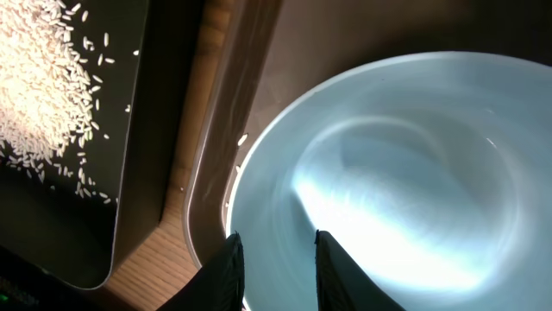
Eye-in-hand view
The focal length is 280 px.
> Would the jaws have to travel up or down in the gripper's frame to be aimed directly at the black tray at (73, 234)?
down
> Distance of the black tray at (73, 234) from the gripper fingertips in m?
0.145
